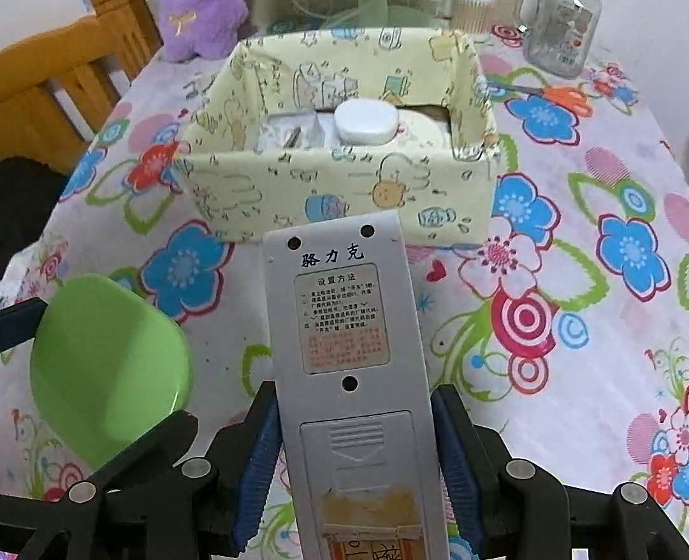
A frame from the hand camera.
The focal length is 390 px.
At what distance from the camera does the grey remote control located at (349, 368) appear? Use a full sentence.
Along the camera's viewing axis, the grey remote control located at (349, 368) is 10.7 centimeters out.
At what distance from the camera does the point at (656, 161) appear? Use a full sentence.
Along the camera's viewing axis, the point at (656, 161) is 31.7 centimeters out.
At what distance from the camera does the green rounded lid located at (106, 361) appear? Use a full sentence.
Along the camera's viewing axis, the green rounded lid located at (106, 361) is 13.0 centimeters out.
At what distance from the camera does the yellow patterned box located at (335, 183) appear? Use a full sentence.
Along the camera's viewing axis, the yellow patterned box located at (335, 183) is 22.4 centimeters out.
